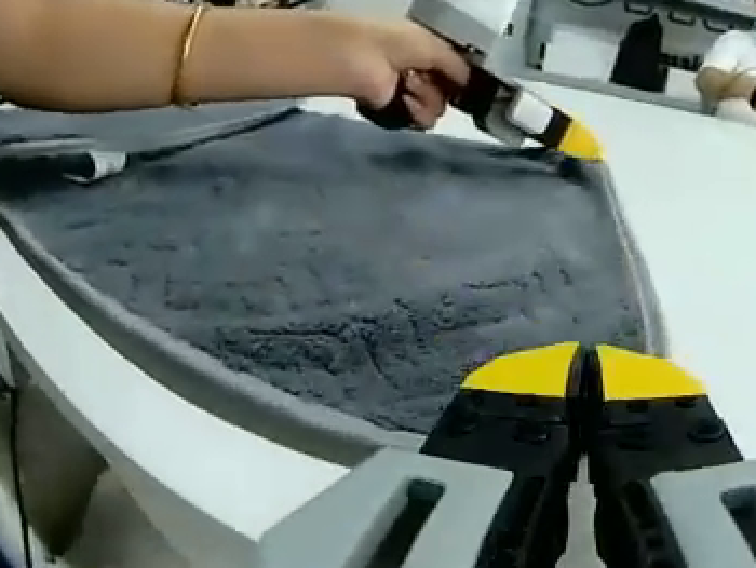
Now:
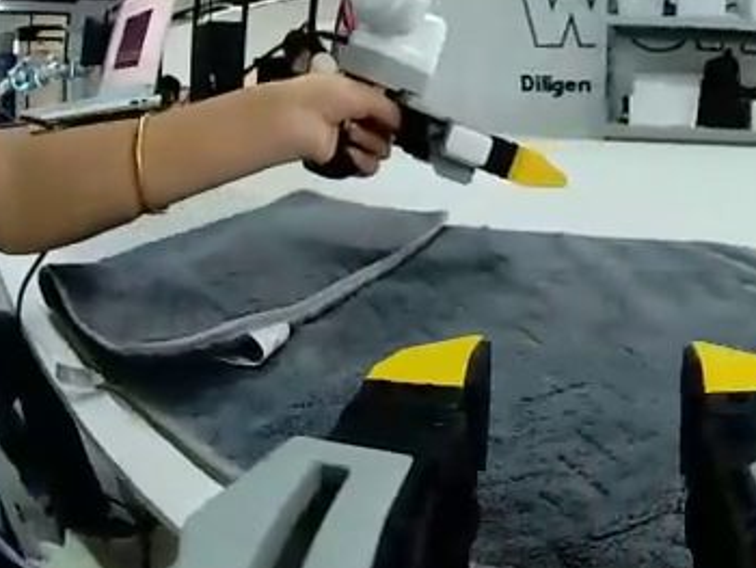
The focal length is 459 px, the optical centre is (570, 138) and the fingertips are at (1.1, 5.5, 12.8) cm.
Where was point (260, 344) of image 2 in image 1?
[95, 164]
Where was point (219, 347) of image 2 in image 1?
[64, 161]
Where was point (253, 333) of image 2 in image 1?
[93, 154]
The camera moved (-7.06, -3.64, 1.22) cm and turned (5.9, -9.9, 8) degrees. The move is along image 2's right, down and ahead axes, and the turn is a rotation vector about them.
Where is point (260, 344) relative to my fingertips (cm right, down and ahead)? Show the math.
Match in image 1: (95, 164)
Lens distortion: too large to triangulate
Depth ≈ 16.8 cm
Right of the camera ≈ -15.0 cm
Down from the camera ≈ 10.0 cm
From the fingertips = (right, down, depth) − fingertips = (-15.0, 10.0, 16.8) − (1.1, 5.5, 12.8) = (-16.1, 4.5, 4.0) cm
Is that point where the fingertips would close? no
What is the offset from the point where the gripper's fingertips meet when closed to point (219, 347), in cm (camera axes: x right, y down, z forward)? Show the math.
Match in image 1: (64, 161)
Lens distortion: too large to triangulate
Depth ≈ 16.5 cm
Right of the camera ≈ -18.0 cm
Down from the camera ≈ 10.8 cm
From the fingertips = (right, down, depth) − fingertips = (-18.0, 10.8, 16.5) − (1.1, 5.5, 12.8) = (-19.1, 5.3, 3.7) cm
Is that point where the fingertips would close? no
